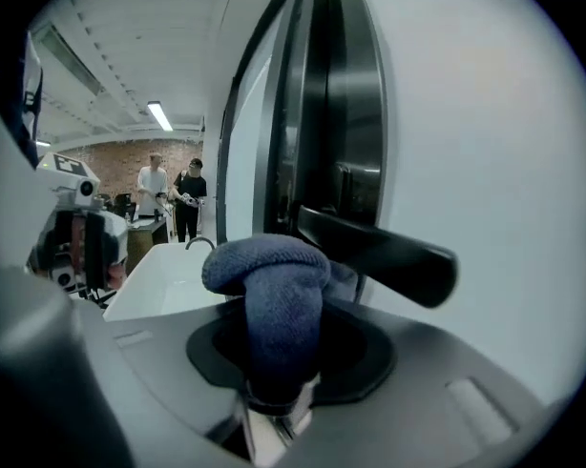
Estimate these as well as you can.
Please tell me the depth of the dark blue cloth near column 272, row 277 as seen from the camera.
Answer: About 6.7 centimetres from the camera.
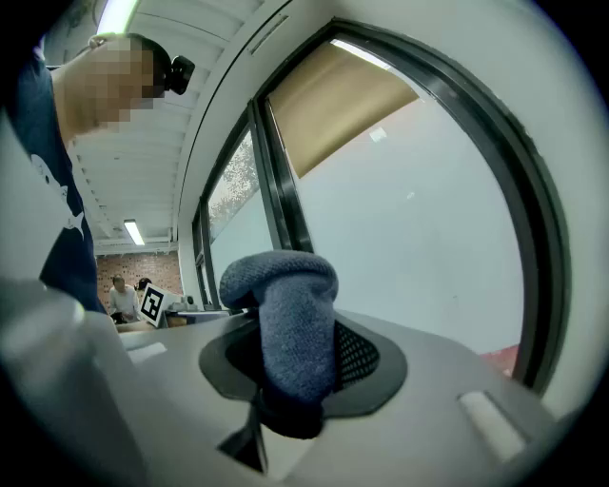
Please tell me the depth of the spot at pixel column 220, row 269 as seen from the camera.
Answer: About 148.3 centimetres from the camera.
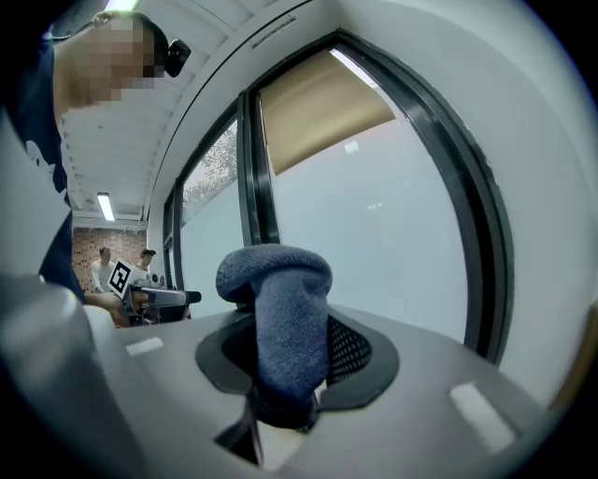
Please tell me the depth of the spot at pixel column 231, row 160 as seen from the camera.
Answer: About 92.8 centimetres from the camera.
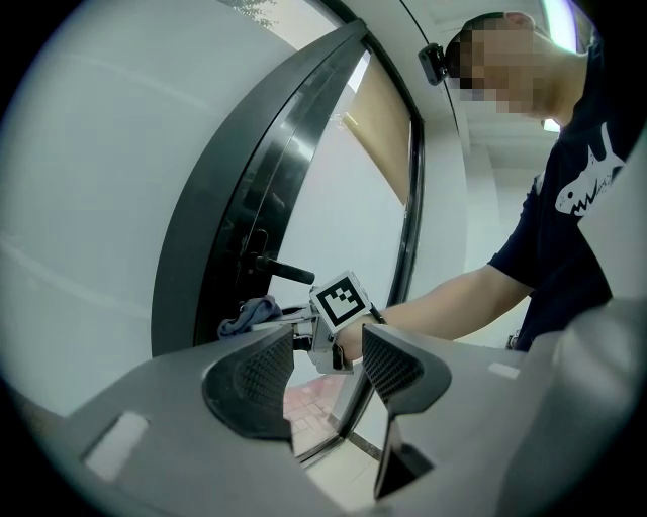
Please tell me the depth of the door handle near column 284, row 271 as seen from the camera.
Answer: About 25.6 centimetres from the camera.
